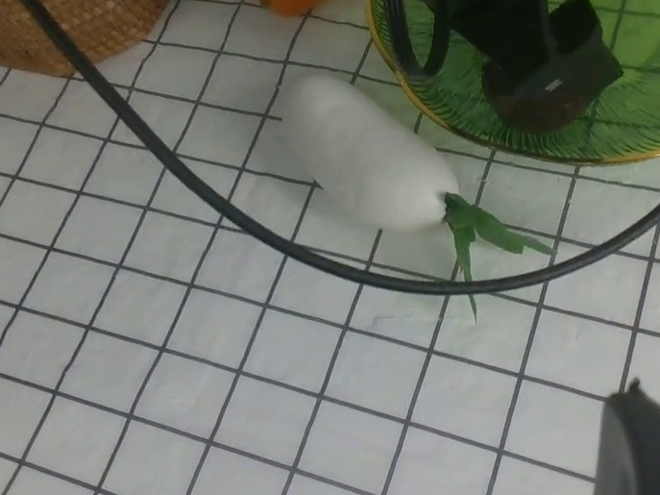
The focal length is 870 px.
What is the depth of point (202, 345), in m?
0.476
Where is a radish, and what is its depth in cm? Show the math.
Location: (381, 171)
Endpoints: (373, 224), (434, 147)
Apparent size = √((434 - 373)² + (224 - 147)²) = 98 px
Actual size ≈ 5.1 cm
Distance from the camera = focal length · actual size / apparent size = 870 · 5.1 / 98 = 45.3 cm
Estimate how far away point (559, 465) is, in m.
0.413
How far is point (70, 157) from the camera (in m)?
0.552
